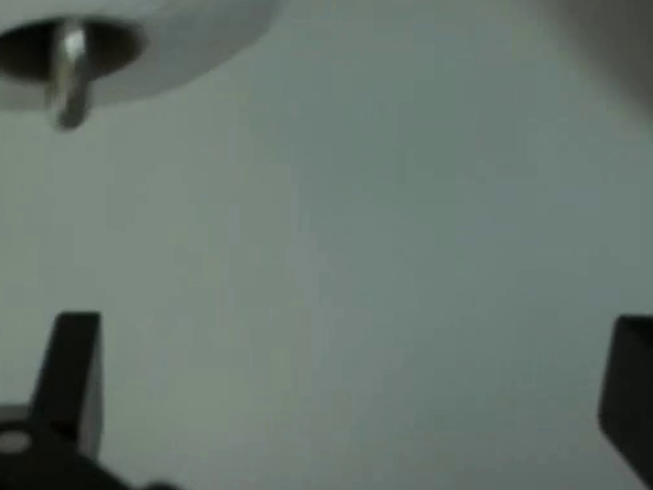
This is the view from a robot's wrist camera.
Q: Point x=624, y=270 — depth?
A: roughly 0.537 m
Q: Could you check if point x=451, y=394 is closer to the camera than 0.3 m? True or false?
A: false
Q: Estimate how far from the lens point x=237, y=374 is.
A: roughly 0.552 m
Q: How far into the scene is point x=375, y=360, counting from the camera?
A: roughly 0.546 m
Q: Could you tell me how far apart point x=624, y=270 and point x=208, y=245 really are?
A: roughly 0.230 m
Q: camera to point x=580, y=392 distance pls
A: roughly 0.527 m
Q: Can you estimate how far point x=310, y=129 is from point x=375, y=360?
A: roughly 0.142 m
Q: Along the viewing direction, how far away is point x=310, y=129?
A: roughly 0.570 m
